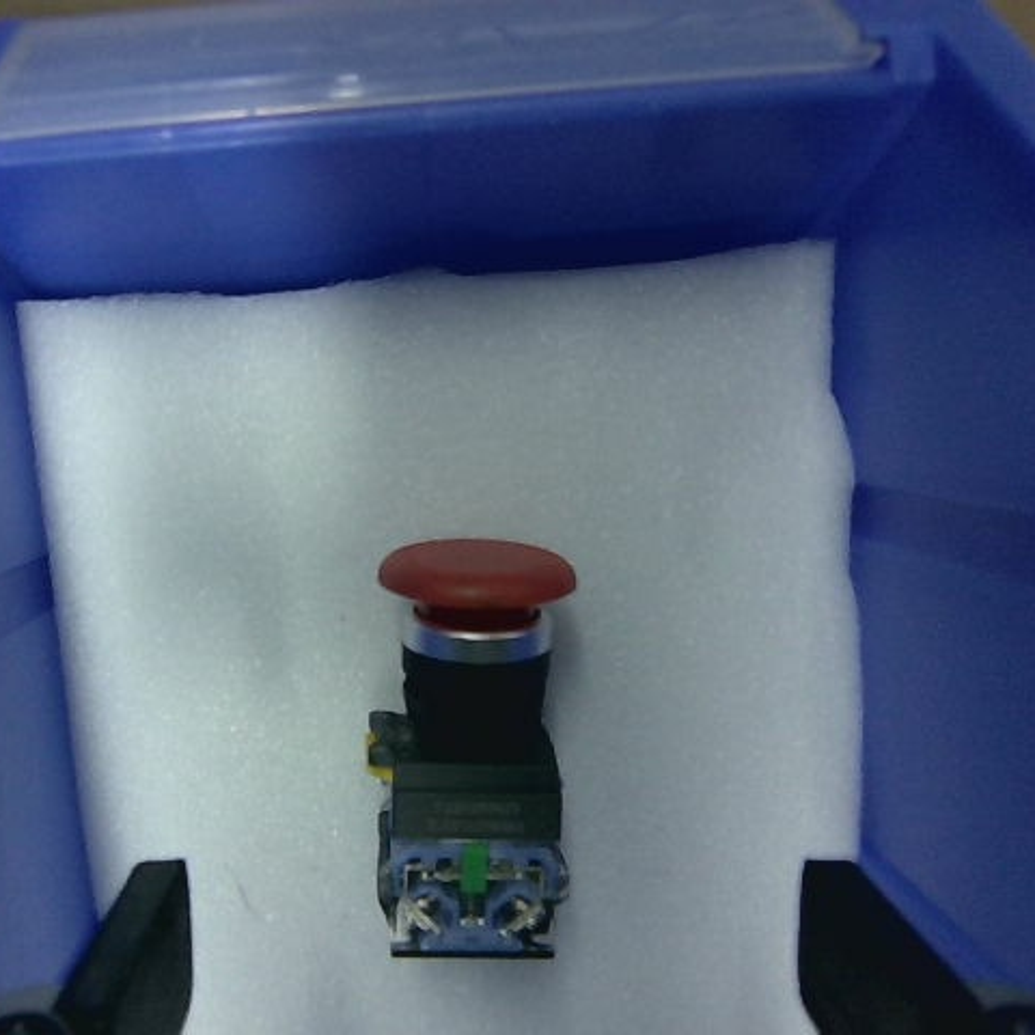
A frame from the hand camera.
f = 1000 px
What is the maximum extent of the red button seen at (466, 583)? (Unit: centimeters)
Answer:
Roughly 4 centimeters at its longest.
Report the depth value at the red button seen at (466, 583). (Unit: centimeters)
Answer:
18 centimeters or so.
